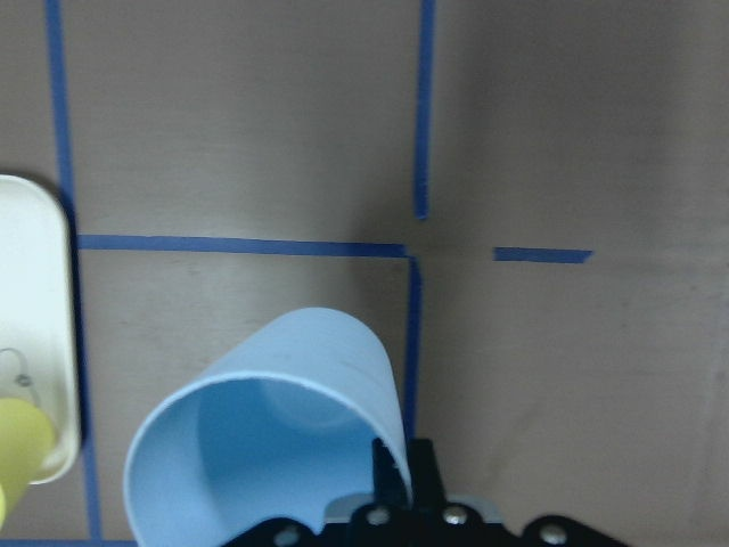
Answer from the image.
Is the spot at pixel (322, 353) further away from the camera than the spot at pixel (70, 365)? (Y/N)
N.
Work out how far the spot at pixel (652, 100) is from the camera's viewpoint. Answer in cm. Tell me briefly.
About 36.7 centimeters.
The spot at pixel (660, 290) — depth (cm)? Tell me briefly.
Estimated at 39.5 centimeters.
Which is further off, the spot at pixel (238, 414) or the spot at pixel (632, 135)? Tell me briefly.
Farther: the spot at pixel (632, 135)
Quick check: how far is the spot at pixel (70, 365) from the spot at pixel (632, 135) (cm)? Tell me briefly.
Around 42.9 centimeters.
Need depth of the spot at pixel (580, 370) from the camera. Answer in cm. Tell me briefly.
Somewhere near 40.4 centimeters.
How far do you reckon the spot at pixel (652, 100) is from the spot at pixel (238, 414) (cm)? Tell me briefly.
About 34.4 centimeters.
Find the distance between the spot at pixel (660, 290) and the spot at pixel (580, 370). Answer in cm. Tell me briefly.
Somewhere around 8.5 centimeters.
